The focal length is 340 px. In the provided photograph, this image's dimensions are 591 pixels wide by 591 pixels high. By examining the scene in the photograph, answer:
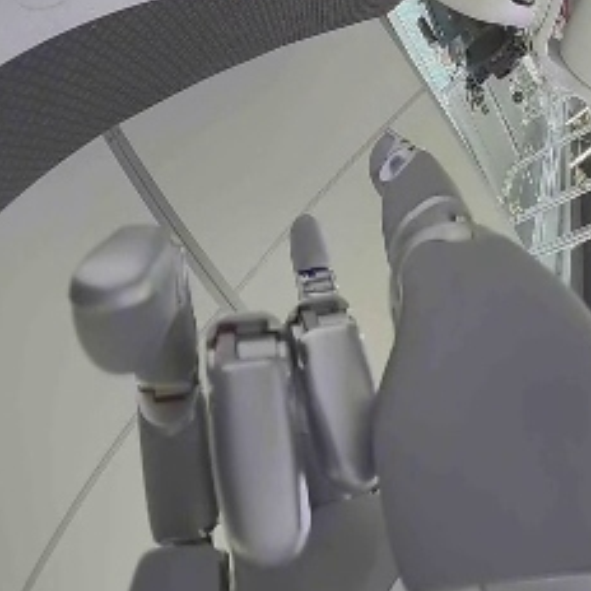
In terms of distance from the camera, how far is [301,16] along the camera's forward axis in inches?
17.53

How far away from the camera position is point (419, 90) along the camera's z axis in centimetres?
133.0

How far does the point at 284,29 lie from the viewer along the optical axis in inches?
17.60

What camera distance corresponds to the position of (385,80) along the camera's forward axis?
1309mm

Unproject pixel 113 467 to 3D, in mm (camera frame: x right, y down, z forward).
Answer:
(-640, 447, 1081)

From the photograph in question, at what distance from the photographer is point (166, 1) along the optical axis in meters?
0.241

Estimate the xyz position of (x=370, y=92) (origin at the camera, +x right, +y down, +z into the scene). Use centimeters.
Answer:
(27.4, -66.1, 128.7)

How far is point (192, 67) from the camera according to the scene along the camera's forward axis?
1.200 ft

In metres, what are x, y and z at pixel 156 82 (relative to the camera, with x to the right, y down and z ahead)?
(-0.156, -0.172, 0.335)

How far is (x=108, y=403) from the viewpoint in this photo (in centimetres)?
108.3

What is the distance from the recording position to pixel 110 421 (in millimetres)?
1085

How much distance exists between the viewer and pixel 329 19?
52.4 cm
